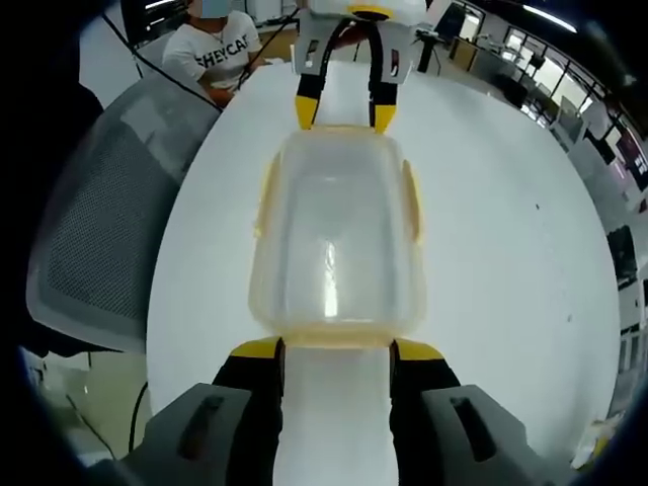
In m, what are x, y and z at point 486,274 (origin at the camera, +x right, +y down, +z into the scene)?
(0.178, 0.032, 0.200)

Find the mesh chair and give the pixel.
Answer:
(101, 203)

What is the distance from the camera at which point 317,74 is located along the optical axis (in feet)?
0.452

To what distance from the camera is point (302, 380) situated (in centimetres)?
15.9

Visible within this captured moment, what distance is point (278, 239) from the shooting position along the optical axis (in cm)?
18.5

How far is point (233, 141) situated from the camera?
0.911 ft

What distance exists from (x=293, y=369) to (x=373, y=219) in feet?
0.525

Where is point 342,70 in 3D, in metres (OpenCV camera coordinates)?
(0.027, -0.442, 0.404)

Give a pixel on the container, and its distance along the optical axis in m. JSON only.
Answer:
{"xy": [337, 243], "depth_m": 0.195}

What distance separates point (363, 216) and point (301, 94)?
0.432 ft

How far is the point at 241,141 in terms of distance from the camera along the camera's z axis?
27.7 cm

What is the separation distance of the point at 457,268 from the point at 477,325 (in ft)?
0.219

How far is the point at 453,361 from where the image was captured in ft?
0.536

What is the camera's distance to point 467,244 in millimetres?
215

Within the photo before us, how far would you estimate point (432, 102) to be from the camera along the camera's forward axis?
0.353 meters

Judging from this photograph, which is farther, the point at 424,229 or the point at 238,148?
the point at 238,148

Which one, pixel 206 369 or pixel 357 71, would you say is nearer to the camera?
pixel 206 369

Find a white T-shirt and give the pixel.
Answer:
(214, 39)

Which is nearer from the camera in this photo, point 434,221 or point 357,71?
point 434,221

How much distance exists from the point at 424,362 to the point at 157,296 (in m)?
0.263
